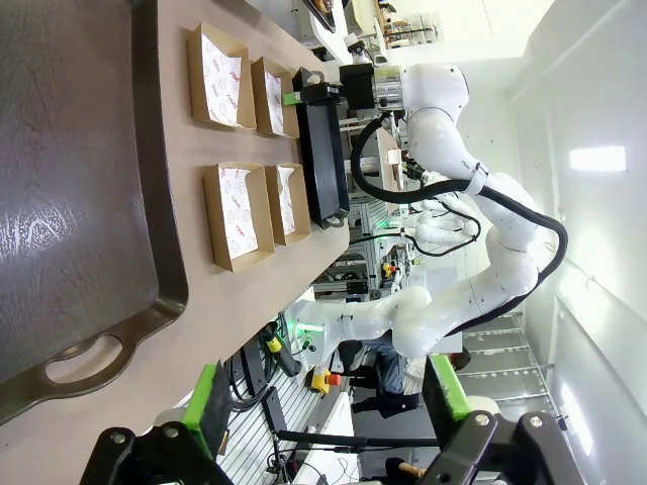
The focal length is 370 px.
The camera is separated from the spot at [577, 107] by 247.6 centimetres.
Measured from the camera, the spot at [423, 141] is 61.3 centimetres away.
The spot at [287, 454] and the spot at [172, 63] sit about 93.2 centimetres from each other.
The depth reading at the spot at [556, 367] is 348.8 centimetres.
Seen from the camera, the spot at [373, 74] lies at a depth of 62.5 centimetres.
